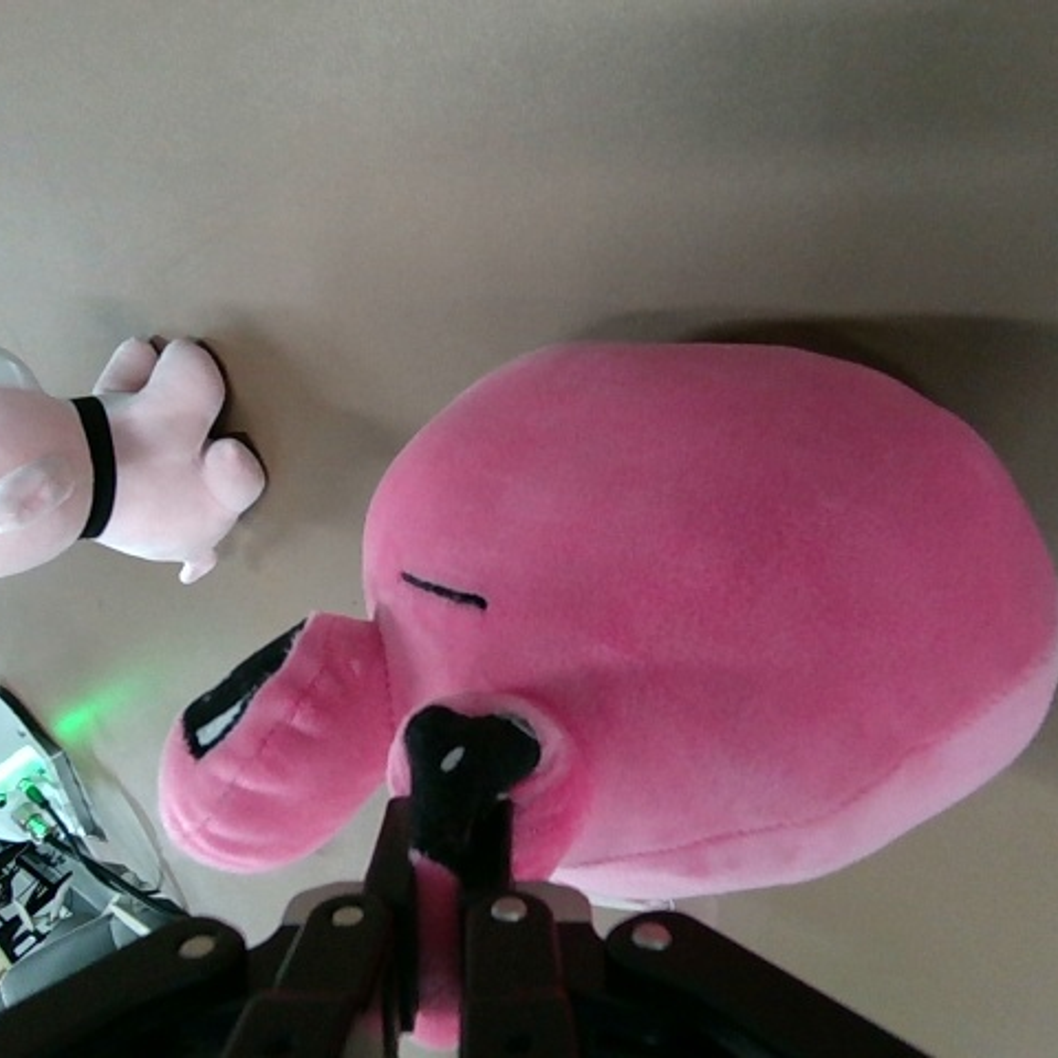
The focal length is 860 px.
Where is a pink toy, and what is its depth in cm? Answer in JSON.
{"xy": [743, 574], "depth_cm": 17.9}
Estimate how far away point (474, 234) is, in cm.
31.3
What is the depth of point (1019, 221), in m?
0.211
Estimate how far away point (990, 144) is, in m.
0.207
